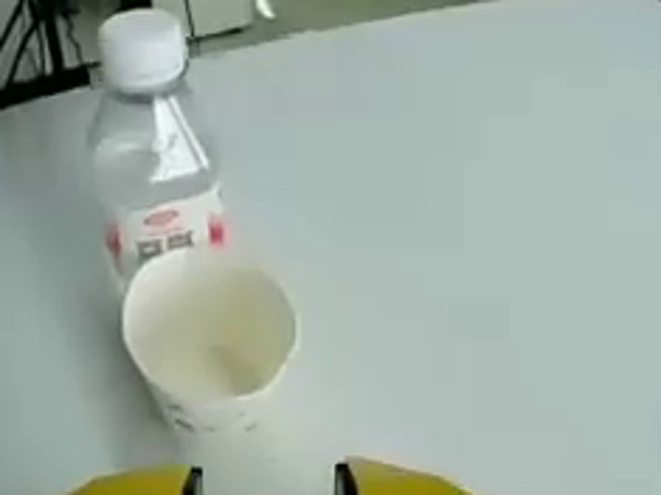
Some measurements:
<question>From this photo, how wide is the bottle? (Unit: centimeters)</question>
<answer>5 cm.</answer>
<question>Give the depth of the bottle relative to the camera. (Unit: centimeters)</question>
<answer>23 cm.</answer>
